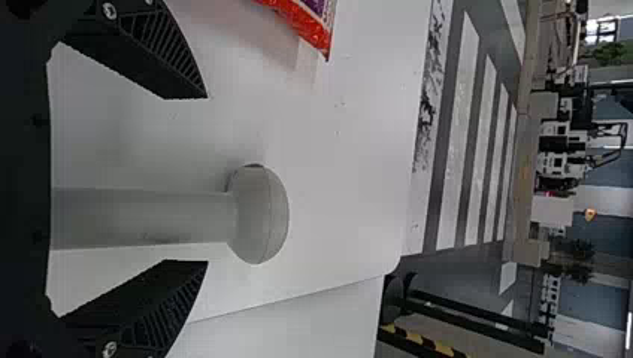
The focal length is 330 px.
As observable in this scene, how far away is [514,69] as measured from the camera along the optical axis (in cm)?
506.3

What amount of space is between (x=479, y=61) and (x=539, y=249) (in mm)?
3788

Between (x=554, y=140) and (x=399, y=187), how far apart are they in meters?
8.91

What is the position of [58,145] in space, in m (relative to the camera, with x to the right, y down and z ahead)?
(-0.148, -0.018, 0.181)

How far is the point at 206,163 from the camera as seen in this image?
252mm

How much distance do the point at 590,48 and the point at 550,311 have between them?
9098 mm

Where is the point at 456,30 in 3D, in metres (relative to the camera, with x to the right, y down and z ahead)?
(1.187, -1.301, 2.846)

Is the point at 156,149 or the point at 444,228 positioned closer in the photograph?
the point at 156,149

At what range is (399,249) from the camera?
52.9cm

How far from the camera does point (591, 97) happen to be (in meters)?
7.86

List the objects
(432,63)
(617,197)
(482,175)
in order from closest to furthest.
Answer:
(432,63) < (482,175) < (617,197)

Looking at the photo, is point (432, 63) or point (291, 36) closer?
point (291, 36)

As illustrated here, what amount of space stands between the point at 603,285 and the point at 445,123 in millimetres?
11937

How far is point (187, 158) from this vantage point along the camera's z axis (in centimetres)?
23.9

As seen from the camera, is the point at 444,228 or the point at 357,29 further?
the point at 444,228

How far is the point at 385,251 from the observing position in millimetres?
493

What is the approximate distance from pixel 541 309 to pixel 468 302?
32.921 ft

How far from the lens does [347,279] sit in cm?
41.7

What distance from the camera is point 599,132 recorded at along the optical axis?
30.335ft

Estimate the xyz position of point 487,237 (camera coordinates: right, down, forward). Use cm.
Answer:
(231.1, 84.3, 449.8)

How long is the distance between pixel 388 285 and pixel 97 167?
215.1 cm

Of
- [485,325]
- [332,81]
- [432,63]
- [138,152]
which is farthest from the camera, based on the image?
[432,63]

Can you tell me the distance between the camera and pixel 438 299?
237.2cm
